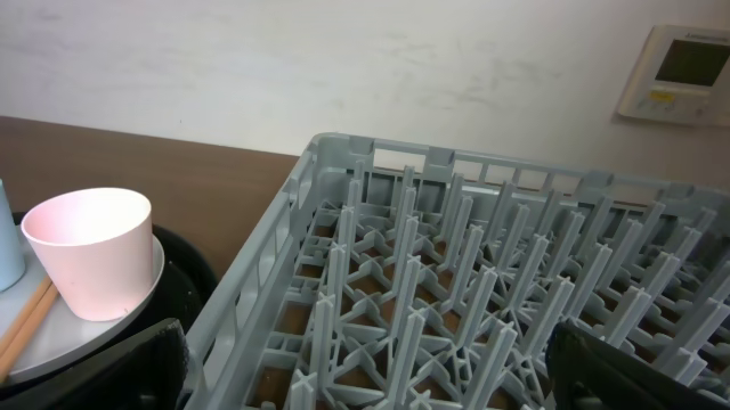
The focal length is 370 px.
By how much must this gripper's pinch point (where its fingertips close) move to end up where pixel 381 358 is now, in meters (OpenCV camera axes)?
(0.015, 0.080, 0.182)

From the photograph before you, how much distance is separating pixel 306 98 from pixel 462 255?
37.6 centimetres

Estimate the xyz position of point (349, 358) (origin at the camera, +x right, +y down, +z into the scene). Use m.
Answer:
(-0.009, 0.109, 0.263)

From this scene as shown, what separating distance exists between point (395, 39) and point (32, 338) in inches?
20.32

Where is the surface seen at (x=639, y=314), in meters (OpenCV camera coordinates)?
(0.236, 0.094, 0.312)

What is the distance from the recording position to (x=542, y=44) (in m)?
0.52

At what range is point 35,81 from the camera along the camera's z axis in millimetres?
605

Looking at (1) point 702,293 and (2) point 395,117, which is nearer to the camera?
(1) point 702,293

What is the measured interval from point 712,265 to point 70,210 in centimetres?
63.2

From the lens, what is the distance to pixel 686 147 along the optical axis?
1.882ft

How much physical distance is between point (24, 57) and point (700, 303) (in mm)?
937

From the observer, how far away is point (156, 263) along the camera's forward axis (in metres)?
0.33

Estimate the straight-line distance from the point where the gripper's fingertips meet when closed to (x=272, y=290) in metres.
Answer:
0.19

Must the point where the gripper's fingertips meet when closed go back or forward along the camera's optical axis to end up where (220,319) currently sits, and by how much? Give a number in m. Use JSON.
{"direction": "forward", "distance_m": 0.095}

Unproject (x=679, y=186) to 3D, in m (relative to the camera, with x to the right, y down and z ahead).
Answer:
(0.369, -0.021, 0.426)

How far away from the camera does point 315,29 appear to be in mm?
534

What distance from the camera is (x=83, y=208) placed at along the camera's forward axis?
0.931ft

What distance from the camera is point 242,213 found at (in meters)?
0.46

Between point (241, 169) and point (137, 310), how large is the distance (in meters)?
0.31

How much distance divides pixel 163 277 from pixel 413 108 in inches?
16.38

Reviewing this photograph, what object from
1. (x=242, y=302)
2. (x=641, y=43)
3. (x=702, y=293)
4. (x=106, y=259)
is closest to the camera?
(x=242, y=302)

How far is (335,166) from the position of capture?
450mm

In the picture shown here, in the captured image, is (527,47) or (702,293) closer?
(702,293)

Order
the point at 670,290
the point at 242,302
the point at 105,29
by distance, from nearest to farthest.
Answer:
the point at 242,302 → the point at 670,290 → the point at 105,29

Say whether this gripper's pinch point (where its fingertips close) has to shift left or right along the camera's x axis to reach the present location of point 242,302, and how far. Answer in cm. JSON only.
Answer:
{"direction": "left", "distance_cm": 7.1}

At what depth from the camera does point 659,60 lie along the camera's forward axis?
51.7 cm

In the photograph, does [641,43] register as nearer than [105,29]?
Yes
